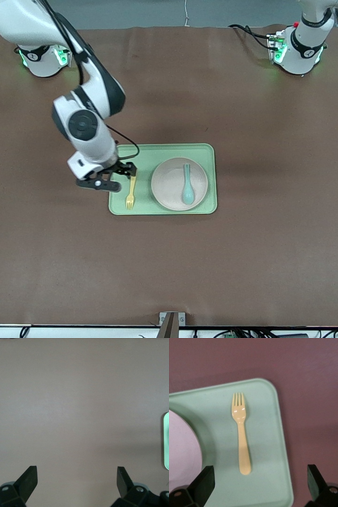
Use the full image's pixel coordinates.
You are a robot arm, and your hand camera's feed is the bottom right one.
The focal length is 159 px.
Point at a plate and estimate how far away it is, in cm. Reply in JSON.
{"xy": [169, 446], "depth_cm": 29.0}
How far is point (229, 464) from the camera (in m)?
0.299
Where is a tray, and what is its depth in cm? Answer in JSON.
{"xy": [266, 434], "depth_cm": 28.8}
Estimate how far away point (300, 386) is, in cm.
27.8
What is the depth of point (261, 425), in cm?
28.6
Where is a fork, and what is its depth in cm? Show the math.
Pixel: (242, 434)
Endpoints: (236, 392), (245, 474)
Apparent size = √((245 − 236)² + (474 − 392)²) = 82 px
Actual size ≈ 15.5 cm
Depth = focal length × actual size ÷ apparent size = 159 × 15.5 ÷ 82 = 30.1 cm
